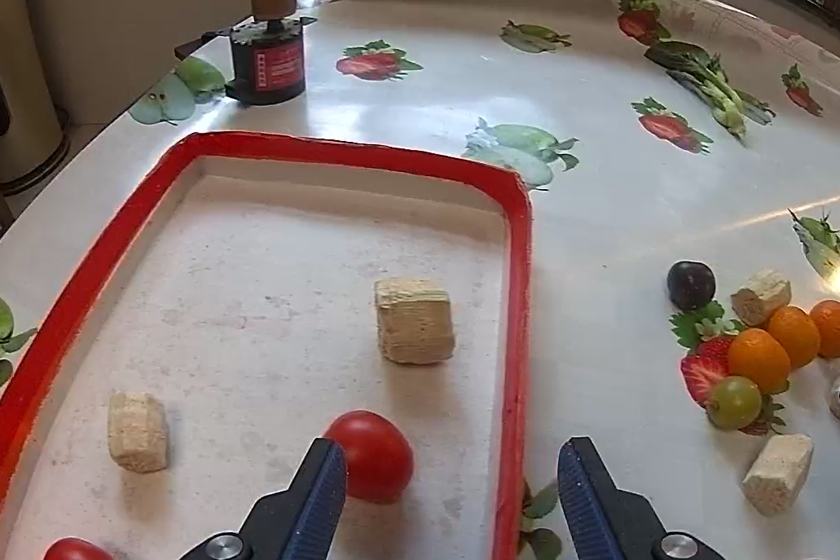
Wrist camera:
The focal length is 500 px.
Confirm or deny: the beige block seen at (415, 319) is wider than 5cm.
no
Determine the distance from the red-rimmed tray seen at (419, 180) to the red tomato seen at (378, 456). (in centimetres)
17cm
which is deeper the beige block seen at (415, 319) or the red-rimmed tray seen at (419, 180)
the red-rimmed tray
